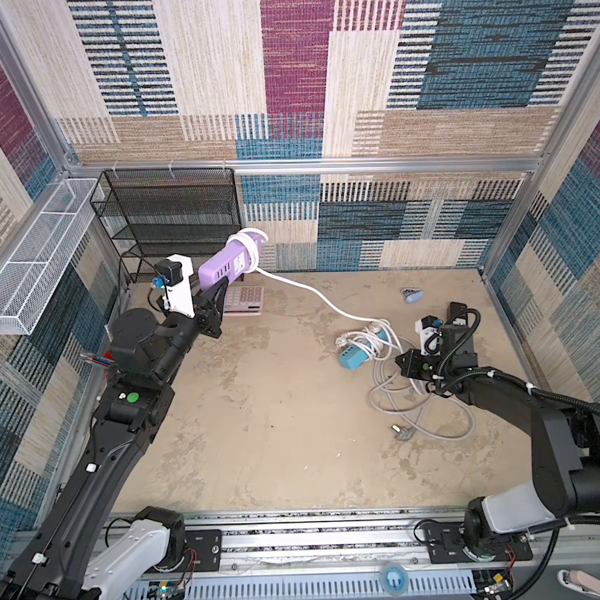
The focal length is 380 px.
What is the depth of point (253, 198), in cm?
106.1
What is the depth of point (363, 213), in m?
1.106
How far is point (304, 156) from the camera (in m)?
0.958
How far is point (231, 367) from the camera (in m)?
1.021
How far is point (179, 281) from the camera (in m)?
0.552
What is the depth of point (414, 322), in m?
0.902
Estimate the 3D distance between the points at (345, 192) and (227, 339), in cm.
52.5
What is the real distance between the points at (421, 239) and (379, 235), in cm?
13.6
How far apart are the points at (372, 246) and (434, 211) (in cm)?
20.5
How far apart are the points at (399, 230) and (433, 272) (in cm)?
20.0
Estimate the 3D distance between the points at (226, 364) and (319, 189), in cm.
54.1
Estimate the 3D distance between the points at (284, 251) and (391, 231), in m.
0.335
